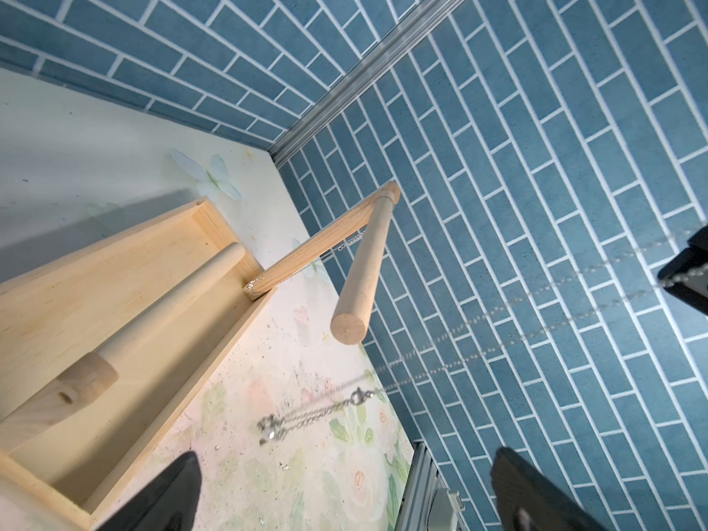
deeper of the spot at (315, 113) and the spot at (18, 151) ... The spot at (315, 113)
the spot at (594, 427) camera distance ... 56 centimeters
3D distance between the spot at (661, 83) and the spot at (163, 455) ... 78 centimeters
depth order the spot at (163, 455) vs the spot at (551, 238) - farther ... The spot at (551, 238)
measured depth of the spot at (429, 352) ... 67 centimeters
